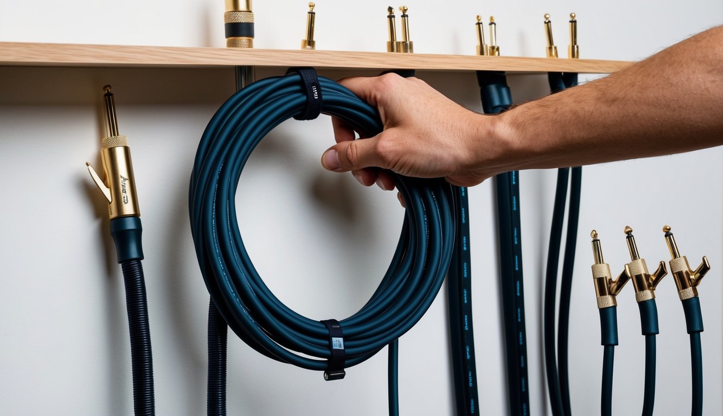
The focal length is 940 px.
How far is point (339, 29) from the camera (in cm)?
96.4
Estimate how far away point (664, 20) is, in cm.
117.5
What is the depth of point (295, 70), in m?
0.878
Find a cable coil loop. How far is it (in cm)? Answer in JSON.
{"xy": [238, 268], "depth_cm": 81.7}
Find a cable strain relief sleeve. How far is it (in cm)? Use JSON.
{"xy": [127, 238], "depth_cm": 84.0}
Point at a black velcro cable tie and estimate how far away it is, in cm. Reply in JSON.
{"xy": [336, 351], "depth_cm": 84.2}
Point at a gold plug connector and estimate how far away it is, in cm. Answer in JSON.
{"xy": [115, 168], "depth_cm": 84.2}
